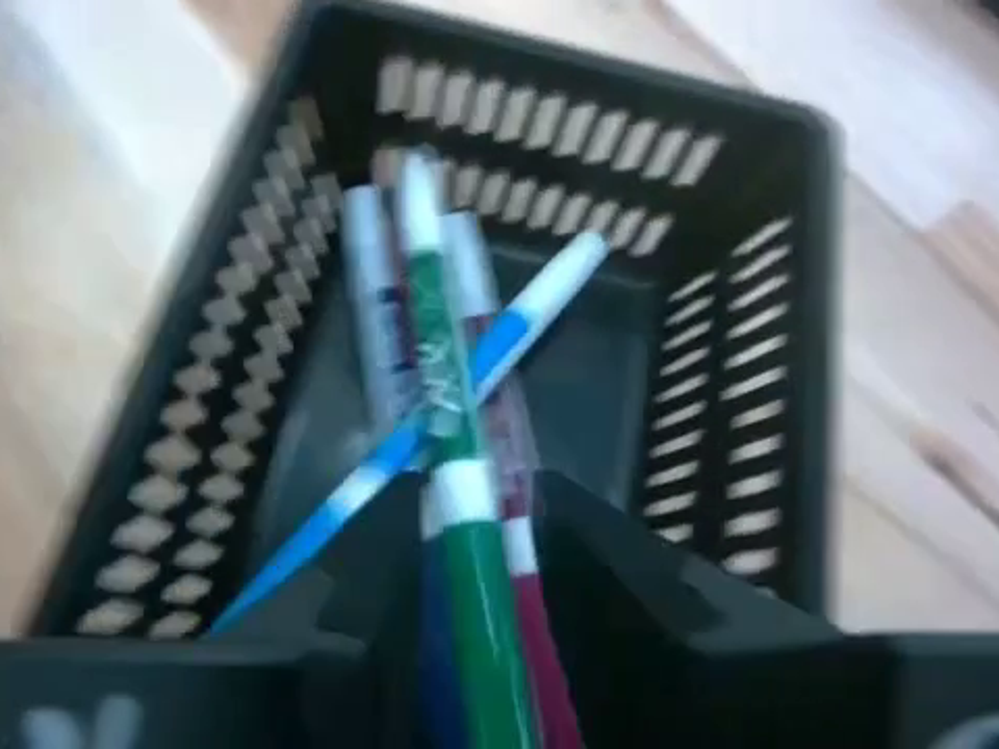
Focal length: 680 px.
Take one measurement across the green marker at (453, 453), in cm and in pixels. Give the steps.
Real span: about 1.0 cm
Opposite edges: (430, 457), (485, 448)
Span in pixels = sqrt((485 - 430)^2 + (457 - 448)^2) = 56 px
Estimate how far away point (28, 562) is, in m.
0.145
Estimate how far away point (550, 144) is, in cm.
15.4
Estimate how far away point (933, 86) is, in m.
0.217
